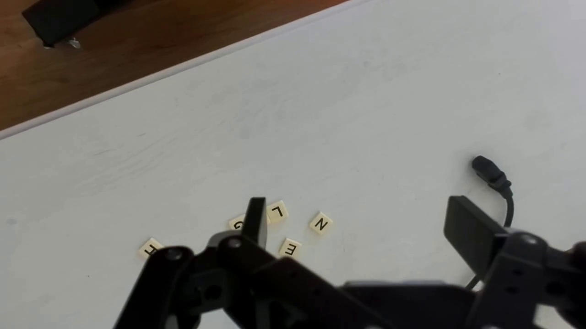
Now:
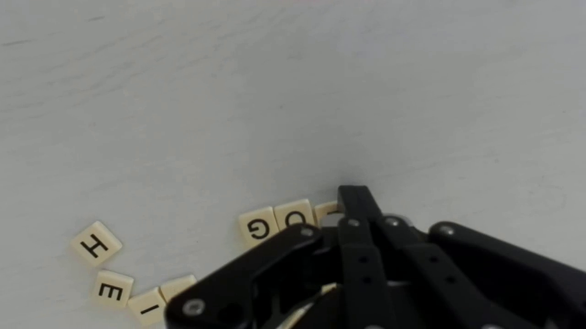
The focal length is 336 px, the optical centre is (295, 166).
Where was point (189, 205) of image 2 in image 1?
[201, 219]
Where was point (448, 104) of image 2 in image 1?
[327, 146]
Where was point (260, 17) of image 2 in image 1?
[226, 120]
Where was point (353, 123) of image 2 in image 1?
[281, 163]
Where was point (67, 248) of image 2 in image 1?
[136, 254]
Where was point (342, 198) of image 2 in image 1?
on the gripper
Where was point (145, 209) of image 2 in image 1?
[178, 225]
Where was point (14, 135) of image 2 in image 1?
[104, 198]
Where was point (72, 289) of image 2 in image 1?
hidden
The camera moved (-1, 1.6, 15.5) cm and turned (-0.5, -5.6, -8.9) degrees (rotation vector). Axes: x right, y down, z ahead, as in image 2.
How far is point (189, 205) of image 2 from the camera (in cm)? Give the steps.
Same point in image 1: (201, 219)
Lens distortion: small
Without the rotation = (201, 219) rotated by (0.5, 5.6, 8.9) degrees = (229, 203)
Parallax in x = 229 - 189 = 40 px
Pixels from centre = 229 - 295 = -66 px
Depth = (focal length · move right - pixels from centre · move ahead) / parallax = (336 · (-1) - (-66) · 15.5) / 40 = (-336 - (-1023)) / 40 = 687 / 40 = 17.2 cm
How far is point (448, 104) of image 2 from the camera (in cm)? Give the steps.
Same point in image 1: (327, 146)
Lens distortion: small
Without the rotation = (327, 146) rotated by (0.5, 5.6, 8.9) degrees = (363, 151)
Parallax in x = 363 - 448 = -85 px
Pixels from centre = 363 - 295 = 68 px
Depth = (focal length · move right - pixels from centre · move ahead) / parallax = (336 · (-1) - 68 · 15.5) / (-85) = (-336 - 1054) / (-85) = -1390 / (-85) = 16.4 cm
